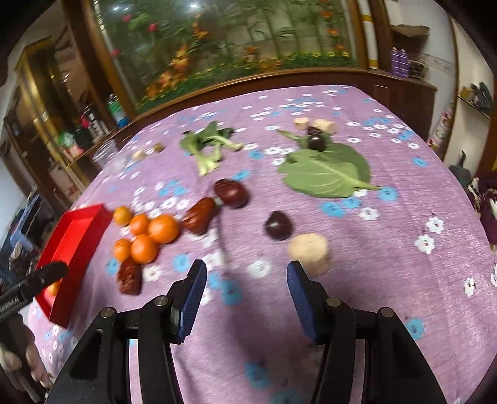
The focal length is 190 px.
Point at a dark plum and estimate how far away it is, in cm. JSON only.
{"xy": [278, 225], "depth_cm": 17.3}
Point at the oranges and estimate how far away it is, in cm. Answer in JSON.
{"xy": [163, 228], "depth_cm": 19.8}
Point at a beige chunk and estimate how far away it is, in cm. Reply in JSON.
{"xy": [307, 253], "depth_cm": 14.1}
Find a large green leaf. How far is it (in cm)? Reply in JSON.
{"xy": [326, 171], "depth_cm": 21.3}
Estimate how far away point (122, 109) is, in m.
1.135
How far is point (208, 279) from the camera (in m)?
0.172
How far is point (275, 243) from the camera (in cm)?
18.1
